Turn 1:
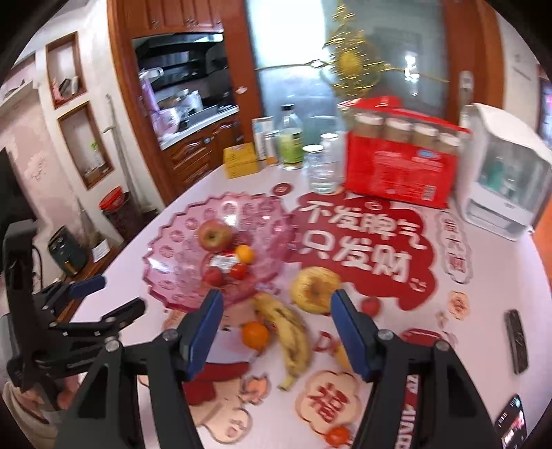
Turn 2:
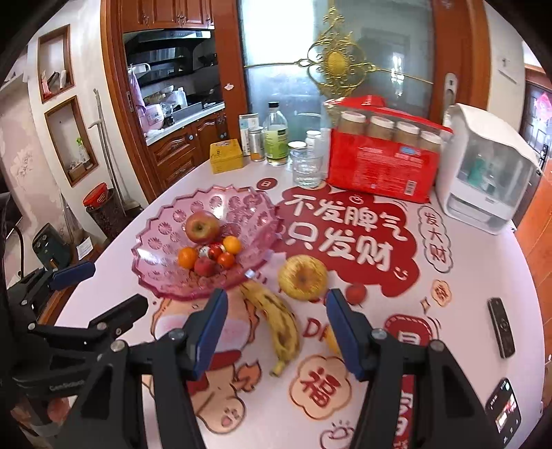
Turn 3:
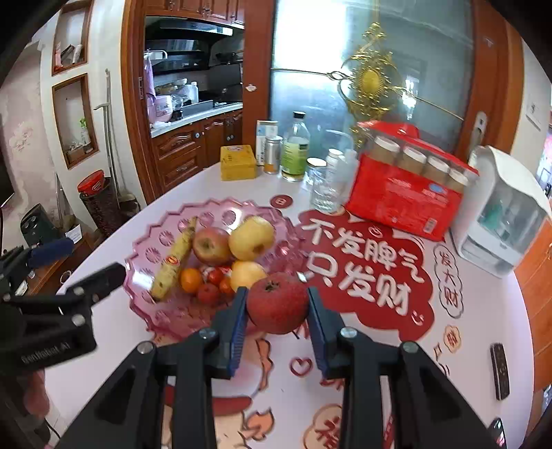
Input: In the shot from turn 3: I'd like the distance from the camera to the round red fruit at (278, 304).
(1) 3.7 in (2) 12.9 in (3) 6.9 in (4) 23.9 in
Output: 1
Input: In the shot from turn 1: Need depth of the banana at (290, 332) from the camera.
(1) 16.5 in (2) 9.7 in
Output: 2
